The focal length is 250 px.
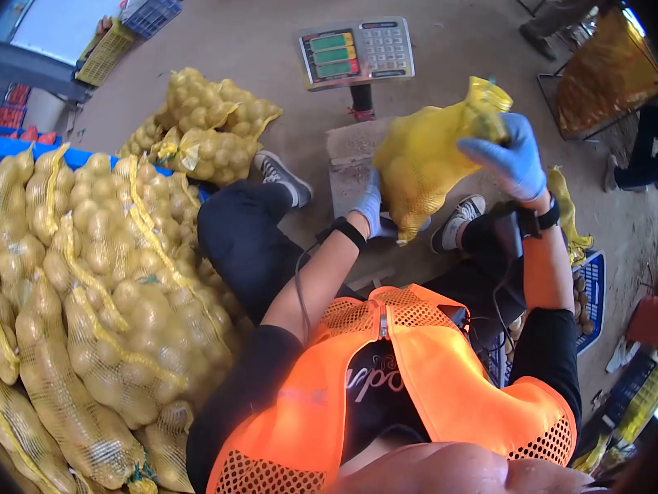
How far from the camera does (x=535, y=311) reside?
266 millimetres

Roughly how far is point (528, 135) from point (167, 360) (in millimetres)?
580

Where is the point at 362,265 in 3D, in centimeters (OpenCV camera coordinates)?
(11.4, 6.3, 86.0)

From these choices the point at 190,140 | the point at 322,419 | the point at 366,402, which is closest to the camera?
the point at 322,419

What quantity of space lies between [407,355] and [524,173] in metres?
0.22

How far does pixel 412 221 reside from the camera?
1.574 ft

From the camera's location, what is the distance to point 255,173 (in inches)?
33.80

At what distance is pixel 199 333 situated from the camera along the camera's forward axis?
1.463 feet

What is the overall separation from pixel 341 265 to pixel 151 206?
0.50 metres

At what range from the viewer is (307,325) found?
0.40 m

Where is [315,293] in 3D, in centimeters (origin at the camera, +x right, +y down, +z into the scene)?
(-2.2, 7.4, 40.2)

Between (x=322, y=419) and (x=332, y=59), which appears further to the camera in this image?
(x=332, y=59)

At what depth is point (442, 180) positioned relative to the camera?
1.218ft

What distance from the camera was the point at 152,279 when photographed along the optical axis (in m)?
0.42

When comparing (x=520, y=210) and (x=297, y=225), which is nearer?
(x=520, y=210)

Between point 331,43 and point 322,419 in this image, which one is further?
point 331,43

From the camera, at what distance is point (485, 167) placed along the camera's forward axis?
0.654 feet

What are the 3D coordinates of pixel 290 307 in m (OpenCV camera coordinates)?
(-0.062, 0.099, 0.403)

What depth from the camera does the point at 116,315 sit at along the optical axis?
29.5cm

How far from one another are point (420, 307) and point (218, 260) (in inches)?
14.20

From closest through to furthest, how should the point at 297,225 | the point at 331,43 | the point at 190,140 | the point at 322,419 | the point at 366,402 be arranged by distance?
1. the point at 322,419
2. the point at 366,402
3. the point at 331,43
4. the point at 190,140
5. the point at 297,225

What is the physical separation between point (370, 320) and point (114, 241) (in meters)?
0.46

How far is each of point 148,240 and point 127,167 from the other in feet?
0.67
